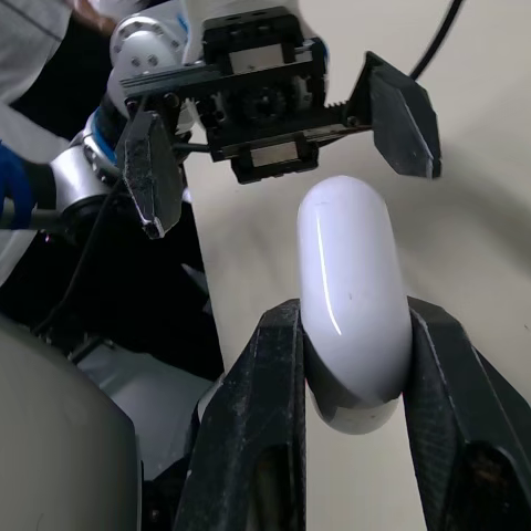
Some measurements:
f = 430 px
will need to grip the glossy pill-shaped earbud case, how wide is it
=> Around 0.8 inches, I'd say.
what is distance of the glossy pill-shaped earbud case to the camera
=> Maybe 3.0 inches.
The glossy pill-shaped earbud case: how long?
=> That's around 2.1 inches.
